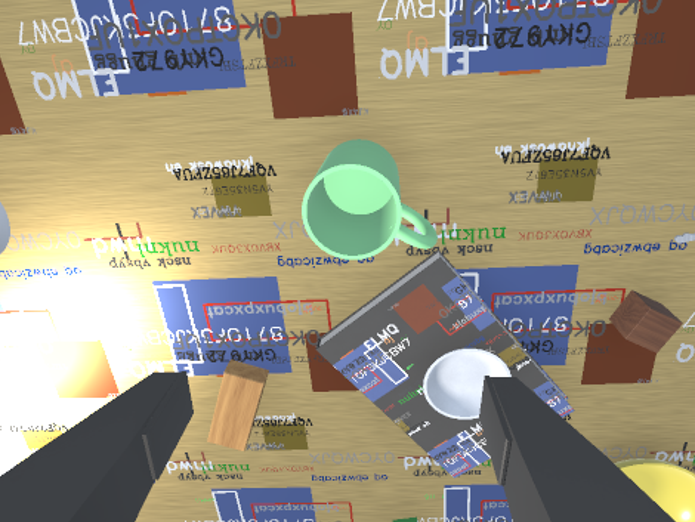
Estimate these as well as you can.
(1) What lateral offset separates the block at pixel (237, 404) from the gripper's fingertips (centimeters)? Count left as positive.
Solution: 12.8
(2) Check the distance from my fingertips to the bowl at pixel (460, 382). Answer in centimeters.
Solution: 33.9
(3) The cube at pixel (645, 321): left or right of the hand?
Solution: right
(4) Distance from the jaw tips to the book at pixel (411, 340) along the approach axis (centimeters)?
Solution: 26.5
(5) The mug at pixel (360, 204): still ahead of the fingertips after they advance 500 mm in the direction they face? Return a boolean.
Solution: False
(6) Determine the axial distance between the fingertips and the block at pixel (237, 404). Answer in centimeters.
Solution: 26.8
